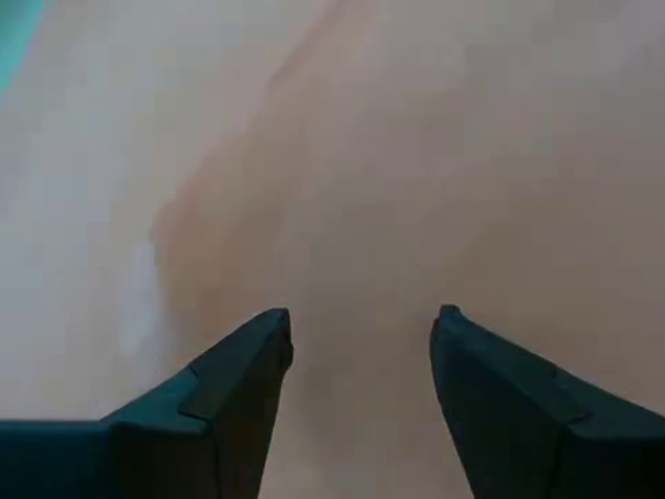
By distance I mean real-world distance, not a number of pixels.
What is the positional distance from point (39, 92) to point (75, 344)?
0.08 metres

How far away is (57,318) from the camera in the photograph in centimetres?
13.9

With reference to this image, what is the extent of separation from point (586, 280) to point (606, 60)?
5.1 cm

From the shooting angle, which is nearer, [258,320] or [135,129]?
[258,320]

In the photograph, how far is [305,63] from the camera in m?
0.12

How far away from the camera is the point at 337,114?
0.392 feet

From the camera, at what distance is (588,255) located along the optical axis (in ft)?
0.35

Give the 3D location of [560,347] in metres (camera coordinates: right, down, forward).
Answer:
(0.055, 0.023, 0.109)

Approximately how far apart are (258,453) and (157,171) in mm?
87

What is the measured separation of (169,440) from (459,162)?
0.307 feet

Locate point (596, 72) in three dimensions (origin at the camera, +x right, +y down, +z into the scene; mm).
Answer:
(61, -41, 106)

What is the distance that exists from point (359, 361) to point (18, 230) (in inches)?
4.66

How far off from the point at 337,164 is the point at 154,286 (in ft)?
0.21

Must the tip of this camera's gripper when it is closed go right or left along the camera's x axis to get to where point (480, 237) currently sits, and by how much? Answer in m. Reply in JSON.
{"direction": "right", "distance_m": 0.031}

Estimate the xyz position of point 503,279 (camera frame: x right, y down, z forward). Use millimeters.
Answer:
(42, 7, 112)

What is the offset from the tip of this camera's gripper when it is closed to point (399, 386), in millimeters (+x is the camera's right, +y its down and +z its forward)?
(12, 15, 8)

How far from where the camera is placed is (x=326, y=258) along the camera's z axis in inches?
4.75

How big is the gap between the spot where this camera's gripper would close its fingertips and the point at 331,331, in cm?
1.3

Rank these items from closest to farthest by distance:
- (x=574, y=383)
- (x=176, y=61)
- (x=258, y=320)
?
(x=574, y=383), (x=258, y=320), (x=176, y=61)

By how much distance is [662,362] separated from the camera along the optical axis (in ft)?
0.34

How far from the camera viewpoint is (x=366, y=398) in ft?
0.39

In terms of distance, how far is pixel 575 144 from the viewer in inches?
4.24

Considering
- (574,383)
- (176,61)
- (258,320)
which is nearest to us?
(574,383)

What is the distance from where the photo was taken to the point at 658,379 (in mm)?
105

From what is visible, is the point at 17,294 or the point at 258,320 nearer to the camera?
the point at 258,320

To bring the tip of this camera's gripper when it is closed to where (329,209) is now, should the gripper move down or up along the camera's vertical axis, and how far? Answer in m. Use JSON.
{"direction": "up", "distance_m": 0.031}
